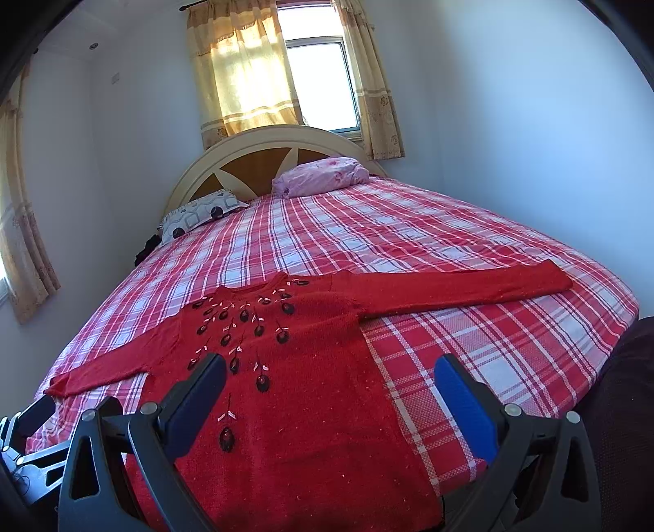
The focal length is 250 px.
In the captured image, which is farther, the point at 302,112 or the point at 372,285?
the point at 302,112

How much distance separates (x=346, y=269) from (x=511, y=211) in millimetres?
1634

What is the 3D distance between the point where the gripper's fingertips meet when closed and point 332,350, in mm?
196

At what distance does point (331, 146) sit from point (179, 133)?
124.7 centimetres

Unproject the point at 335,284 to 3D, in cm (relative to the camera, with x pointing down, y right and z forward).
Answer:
(0.4, 1.2, 48.4)

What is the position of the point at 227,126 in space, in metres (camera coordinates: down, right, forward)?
(-1.196, -0.785, 1.546)

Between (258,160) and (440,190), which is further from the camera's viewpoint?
(440,190)

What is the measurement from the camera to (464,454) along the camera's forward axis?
17.5 cm

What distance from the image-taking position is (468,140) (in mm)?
1565

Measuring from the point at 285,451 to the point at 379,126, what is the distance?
6.831ft

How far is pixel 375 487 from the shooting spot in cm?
16.4

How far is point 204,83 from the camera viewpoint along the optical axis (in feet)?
4.27

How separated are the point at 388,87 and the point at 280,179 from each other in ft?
3.94

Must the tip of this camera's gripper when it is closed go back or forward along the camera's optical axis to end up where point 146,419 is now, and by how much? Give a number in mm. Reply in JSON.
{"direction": "back", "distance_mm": 74}

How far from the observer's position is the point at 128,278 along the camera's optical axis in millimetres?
899

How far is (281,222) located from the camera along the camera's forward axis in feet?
3.32

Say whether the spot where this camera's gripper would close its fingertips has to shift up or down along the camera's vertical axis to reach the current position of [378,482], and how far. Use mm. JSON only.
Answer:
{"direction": "down", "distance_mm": 141}

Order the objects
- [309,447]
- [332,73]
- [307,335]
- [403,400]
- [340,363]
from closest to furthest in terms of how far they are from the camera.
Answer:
[309,447] → [403,400] → [340,363] → [307,335] → [332,73]

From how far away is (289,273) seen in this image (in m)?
0.58

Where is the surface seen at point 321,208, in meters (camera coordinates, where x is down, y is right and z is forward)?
(-0.330, -0.037, 1.091)

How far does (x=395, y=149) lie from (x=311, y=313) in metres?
1.88

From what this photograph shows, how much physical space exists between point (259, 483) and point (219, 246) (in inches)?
34.77

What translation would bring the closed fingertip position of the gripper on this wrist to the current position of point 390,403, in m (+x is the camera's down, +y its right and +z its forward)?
(0.085, 0.060, 0.098)

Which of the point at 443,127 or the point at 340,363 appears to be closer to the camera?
the point at 340,363

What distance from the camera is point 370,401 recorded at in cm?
24.0

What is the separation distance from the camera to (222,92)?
4.555 feet

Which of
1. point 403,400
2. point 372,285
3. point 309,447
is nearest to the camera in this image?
point 309,447
